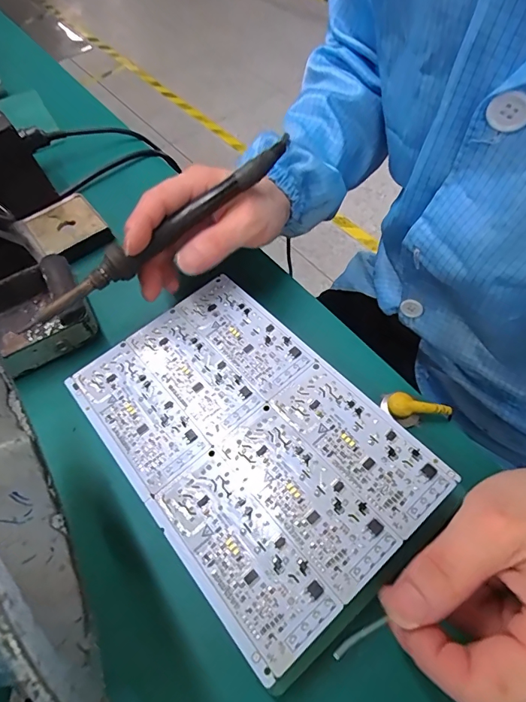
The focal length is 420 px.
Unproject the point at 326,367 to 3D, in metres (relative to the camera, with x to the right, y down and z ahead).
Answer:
(0.041, 0.010, 0.266)

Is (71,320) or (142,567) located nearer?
(142,567)

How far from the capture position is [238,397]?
0.855ft

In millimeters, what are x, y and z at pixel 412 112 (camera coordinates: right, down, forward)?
(105, -167, 293)

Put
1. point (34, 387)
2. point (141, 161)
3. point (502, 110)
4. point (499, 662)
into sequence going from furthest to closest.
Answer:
point (141, 161), point (34, 387), point (502, 110), point (499, 662)

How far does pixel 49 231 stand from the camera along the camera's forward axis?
15.20 inches

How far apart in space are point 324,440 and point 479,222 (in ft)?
0.502

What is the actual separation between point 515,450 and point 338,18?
0.420 meters

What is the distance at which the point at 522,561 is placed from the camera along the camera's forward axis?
0.161 meters

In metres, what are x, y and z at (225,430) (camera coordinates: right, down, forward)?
(-0.022, 0.048, 0.250)

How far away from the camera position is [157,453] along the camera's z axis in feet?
0.808

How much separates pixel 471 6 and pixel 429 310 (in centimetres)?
21.6

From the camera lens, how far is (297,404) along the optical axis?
254 millimetres

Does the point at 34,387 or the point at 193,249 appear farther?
the point at 34,387

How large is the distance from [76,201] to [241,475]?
32.0 cm

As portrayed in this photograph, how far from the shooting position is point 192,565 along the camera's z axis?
21.2 centimetres

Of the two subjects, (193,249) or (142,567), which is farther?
(193,249)

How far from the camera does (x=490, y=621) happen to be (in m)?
0.183

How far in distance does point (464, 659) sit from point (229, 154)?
7.235 feet

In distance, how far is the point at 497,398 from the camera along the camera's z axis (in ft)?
1.254

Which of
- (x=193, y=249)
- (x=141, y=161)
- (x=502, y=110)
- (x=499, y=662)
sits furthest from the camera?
(x=141, y=161)

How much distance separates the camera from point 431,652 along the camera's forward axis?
0.165 metres
